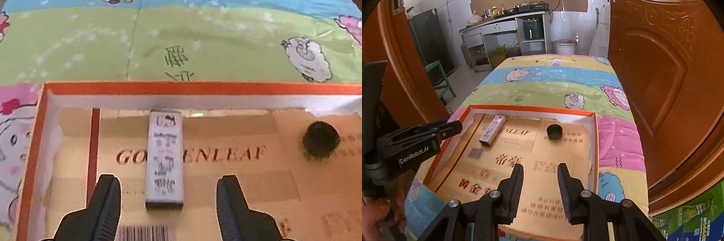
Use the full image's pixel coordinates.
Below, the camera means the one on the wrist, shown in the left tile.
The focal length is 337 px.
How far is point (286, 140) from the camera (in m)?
0.266
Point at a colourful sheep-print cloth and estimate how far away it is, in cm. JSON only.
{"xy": [177, 7], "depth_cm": 38.7}
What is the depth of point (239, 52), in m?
0.340
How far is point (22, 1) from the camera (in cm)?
38.7
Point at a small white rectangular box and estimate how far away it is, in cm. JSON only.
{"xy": [164, 160], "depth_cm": 23.2}
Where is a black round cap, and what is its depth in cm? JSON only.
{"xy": [320, 138], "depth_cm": 25.7}
